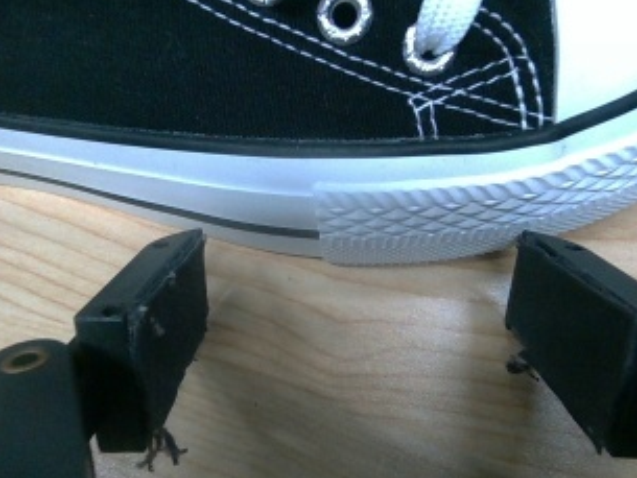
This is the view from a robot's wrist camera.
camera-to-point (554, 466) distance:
4 in
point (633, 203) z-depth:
4 in
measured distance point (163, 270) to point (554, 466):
3 in
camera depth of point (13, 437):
2 in
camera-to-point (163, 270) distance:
3 in
